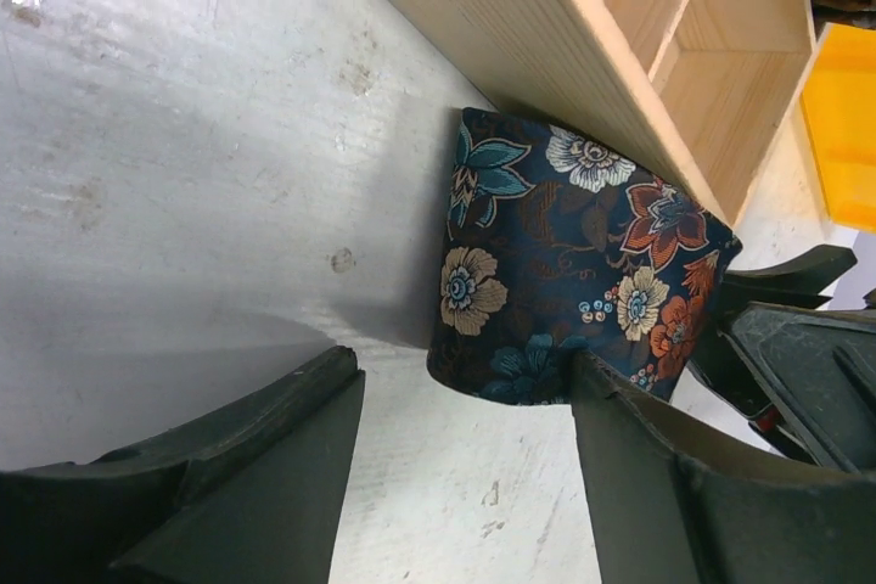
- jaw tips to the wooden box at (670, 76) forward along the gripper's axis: 13.2 cm
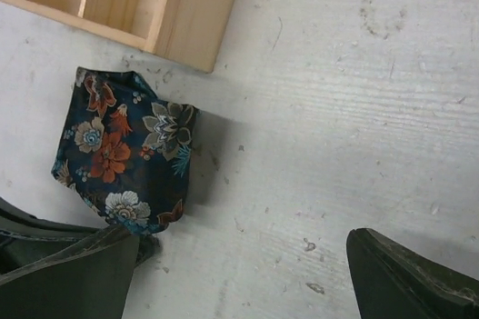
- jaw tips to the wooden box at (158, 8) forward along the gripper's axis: 11.6 cm
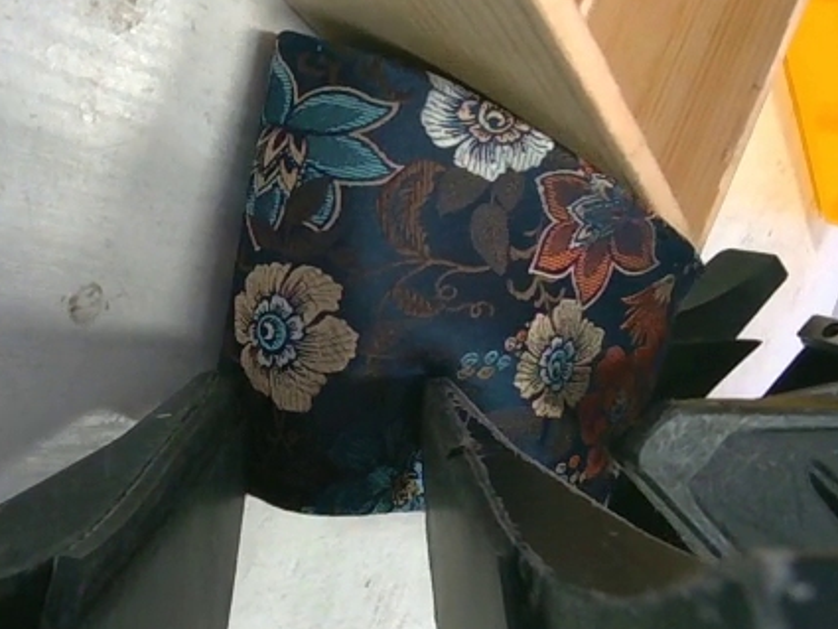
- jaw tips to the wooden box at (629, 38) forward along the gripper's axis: 11.4 cm
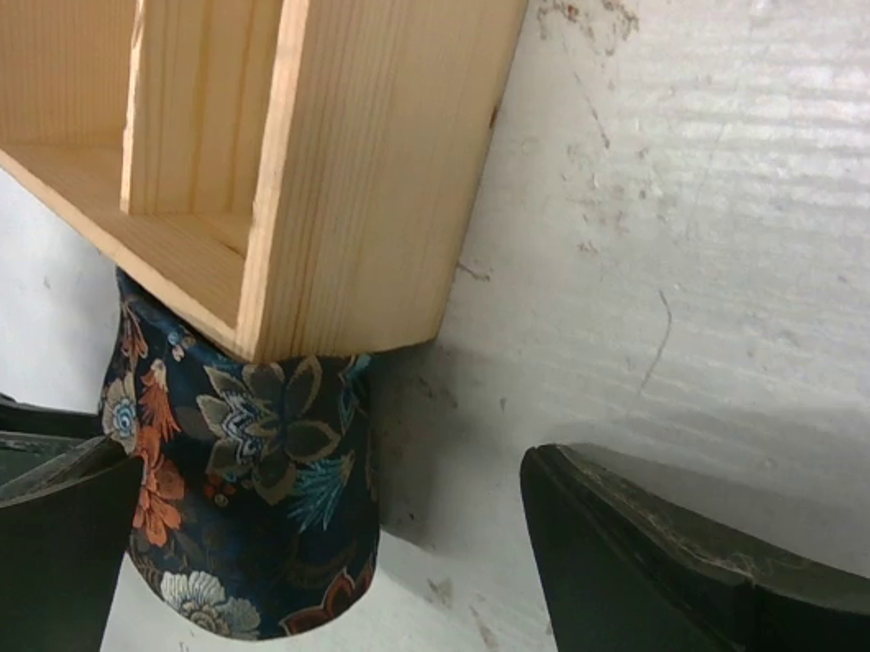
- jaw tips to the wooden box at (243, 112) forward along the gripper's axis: 9.8 cm
